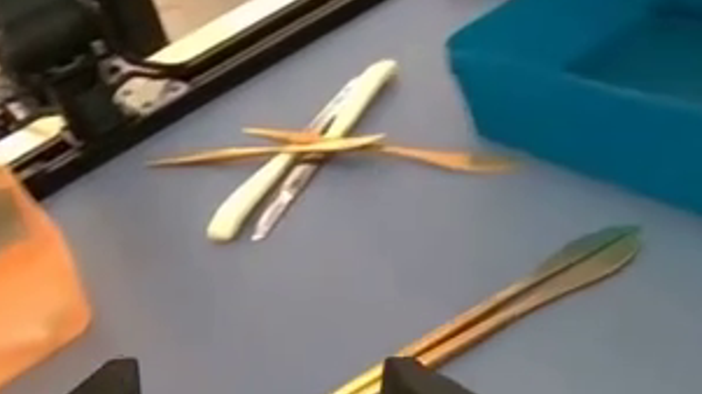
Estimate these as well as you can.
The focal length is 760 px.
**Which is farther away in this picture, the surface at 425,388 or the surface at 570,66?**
the surface at 570,66

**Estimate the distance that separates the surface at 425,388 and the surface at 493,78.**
roughly 418 mm

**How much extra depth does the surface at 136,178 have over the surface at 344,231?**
roughly 136 mm

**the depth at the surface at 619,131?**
roughly 442 mm

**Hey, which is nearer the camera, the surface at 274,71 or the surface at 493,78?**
the surface at 493,78

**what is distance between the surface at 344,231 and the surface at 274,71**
roughly 288 mm

